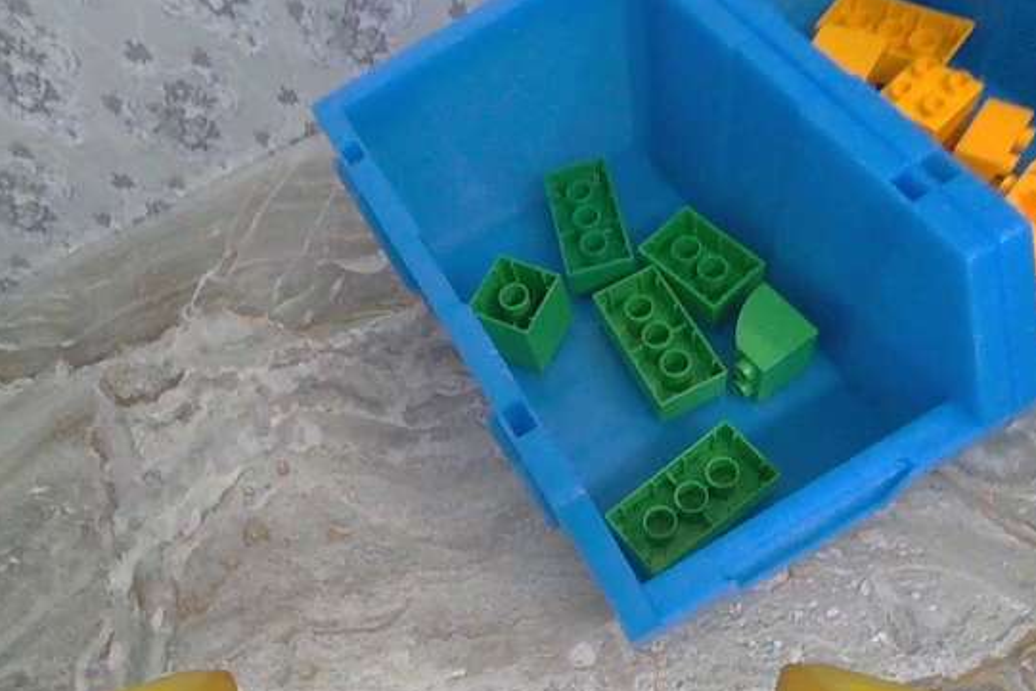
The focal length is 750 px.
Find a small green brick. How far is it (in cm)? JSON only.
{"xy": [594, 245], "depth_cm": 36.3}
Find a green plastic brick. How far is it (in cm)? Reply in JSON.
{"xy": [676, 368], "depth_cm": 33.5}
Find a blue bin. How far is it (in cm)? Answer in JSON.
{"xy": [680, 73], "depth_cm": 31.9}
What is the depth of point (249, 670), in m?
0.34
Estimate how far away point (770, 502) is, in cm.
31.1
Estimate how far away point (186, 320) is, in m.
0.43
